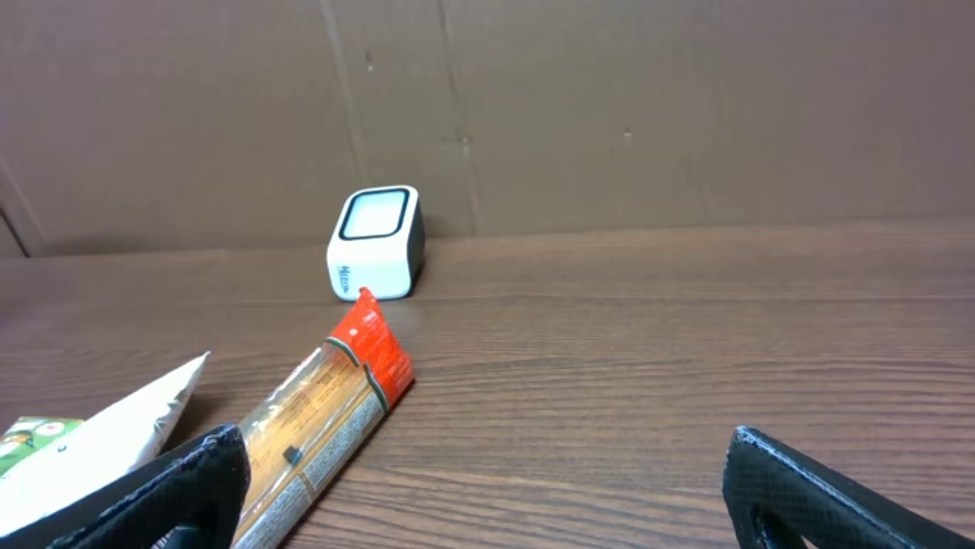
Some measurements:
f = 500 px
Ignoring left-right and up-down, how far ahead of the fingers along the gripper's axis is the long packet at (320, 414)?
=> 6.7 inches or so.
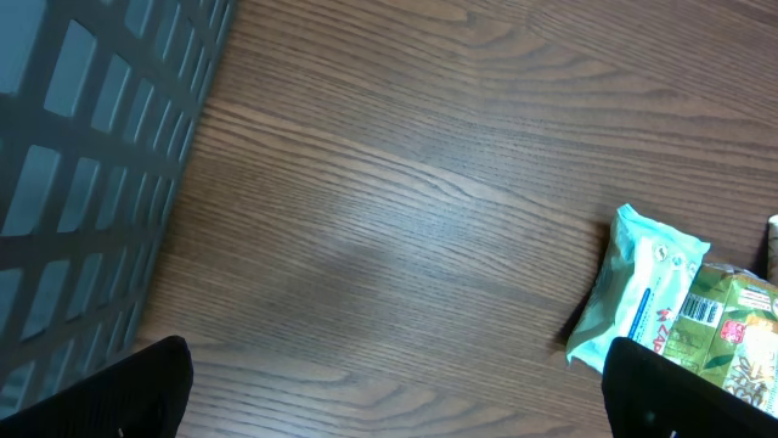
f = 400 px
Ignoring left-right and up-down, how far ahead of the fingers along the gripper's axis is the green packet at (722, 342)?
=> 6.0 inches or so.
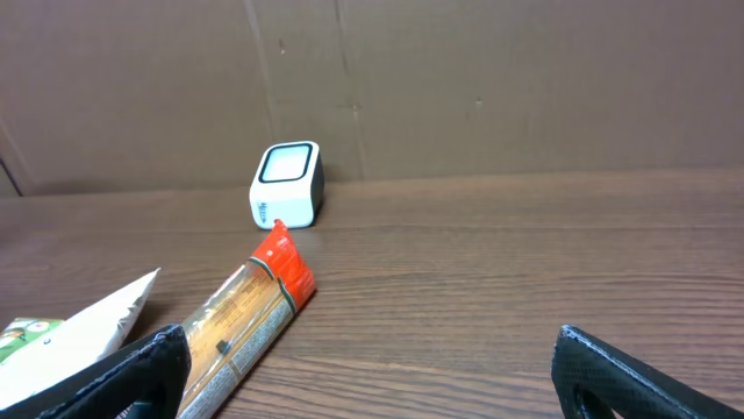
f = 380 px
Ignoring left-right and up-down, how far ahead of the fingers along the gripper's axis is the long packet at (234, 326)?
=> 6.3 inches or so.
